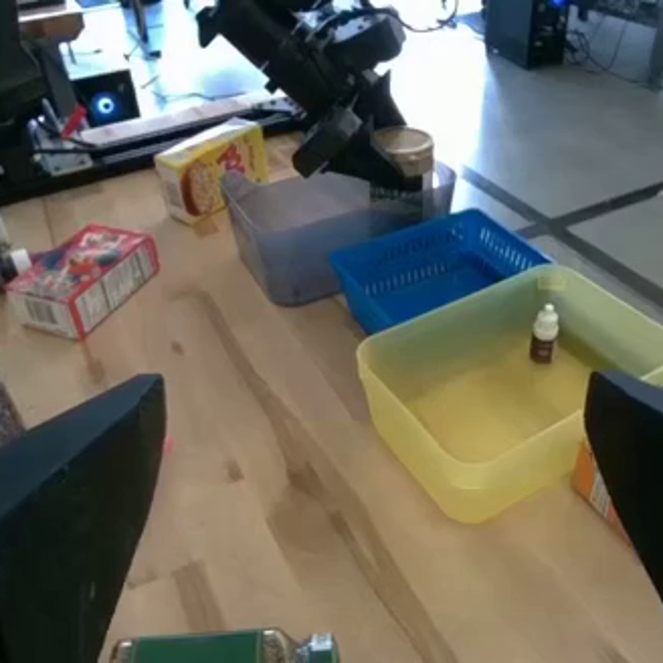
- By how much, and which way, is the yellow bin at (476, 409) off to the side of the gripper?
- 94 millimeters right
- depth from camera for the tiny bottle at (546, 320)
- 484 millimeters
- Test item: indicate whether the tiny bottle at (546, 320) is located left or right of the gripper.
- Right
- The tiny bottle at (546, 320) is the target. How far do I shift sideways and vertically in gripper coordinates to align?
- 149 millimeters right / 130 millimeters down
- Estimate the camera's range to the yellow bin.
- 471 millimeters
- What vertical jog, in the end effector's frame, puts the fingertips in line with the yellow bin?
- 185 millimeters down
